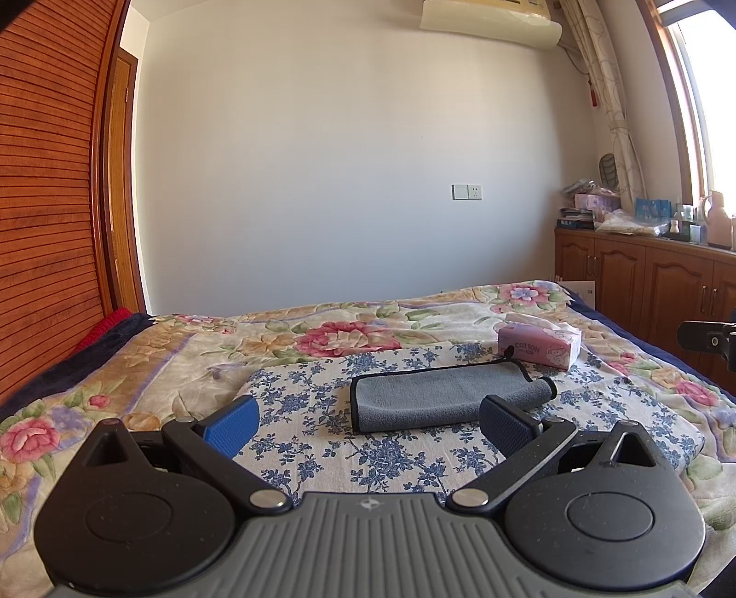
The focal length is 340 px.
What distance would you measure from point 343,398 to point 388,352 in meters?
0.197

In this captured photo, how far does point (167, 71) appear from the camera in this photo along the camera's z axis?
55.08 inches

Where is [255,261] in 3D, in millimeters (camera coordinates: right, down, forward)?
(-635, -318, 1796)

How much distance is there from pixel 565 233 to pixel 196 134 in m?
2.223

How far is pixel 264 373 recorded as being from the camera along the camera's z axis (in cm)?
65.9

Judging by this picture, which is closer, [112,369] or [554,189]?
[112,369]

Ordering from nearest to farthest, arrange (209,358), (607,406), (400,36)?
(607,406), (209,358), (400,36)

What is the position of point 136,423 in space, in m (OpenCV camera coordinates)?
(-0.409, 0.183, 0.474)

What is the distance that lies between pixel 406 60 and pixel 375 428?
6.414 feet

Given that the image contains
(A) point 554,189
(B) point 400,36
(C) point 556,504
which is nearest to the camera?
(C) point 556,504

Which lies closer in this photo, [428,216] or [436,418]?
[436,418]

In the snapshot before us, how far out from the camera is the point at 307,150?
165.3 cm

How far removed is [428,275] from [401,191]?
487 mm

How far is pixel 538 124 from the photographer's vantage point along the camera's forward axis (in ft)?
5.478

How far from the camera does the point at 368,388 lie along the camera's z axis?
54.5 cm

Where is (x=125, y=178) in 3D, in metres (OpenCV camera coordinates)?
(-1.420, -0.814, 1.482)

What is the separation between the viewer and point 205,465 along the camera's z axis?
6.7 centimetres

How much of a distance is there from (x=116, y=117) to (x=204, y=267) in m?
1.110

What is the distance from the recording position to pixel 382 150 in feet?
5.526

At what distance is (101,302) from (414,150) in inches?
64.08

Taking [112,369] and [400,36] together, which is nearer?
[112,369]

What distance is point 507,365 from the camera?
580mm

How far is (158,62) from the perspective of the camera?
4.490 ft
